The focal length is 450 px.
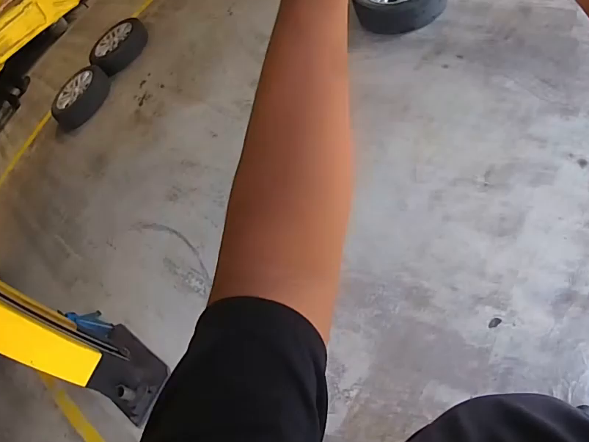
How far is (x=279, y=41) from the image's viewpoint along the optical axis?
30.7 cm

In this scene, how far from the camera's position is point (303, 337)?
299 millimetres

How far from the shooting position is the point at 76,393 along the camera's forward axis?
1814 millimetres

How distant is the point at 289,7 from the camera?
0.978ft

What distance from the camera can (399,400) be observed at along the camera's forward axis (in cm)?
143.9

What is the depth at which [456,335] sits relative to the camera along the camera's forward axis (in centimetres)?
144.7

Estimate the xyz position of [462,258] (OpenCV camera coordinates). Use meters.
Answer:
(0.610, 0.148, 1.577)

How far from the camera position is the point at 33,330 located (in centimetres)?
129.1

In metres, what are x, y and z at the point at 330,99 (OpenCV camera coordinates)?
(0.025, -0.087, 0.314)

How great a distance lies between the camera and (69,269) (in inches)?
87.34

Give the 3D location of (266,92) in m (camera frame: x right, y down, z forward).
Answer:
(-0.022, -0.093, 0.321)

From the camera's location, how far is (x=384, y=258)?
5.637ft
